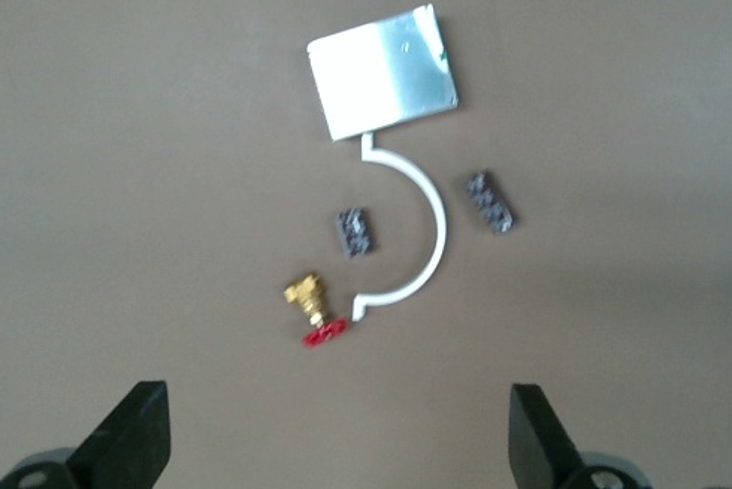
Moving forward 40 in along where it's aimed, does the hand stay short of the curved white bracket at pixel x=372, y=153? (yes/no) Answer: no
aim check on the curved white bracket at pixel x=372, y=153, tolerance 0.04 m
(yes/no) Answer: no
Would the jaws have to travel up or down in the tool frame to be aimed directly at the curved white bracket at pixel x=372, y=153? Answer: up
